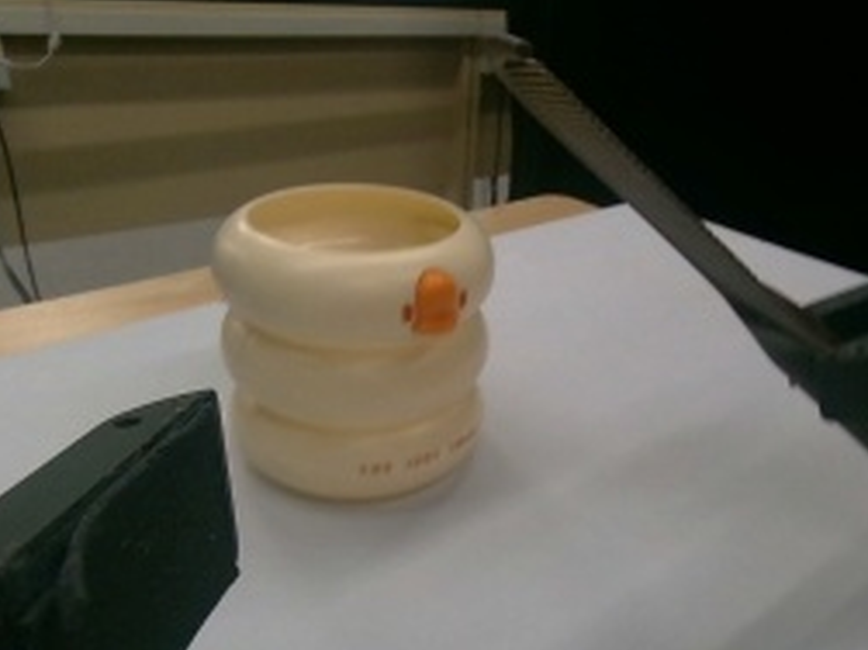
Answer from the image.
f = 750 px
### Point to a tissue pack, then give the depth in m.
I'd need a view that shows the tissue pack, and this one doesn't.

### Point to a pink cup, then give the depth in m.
I can't tell, because I don't see any pink cup.

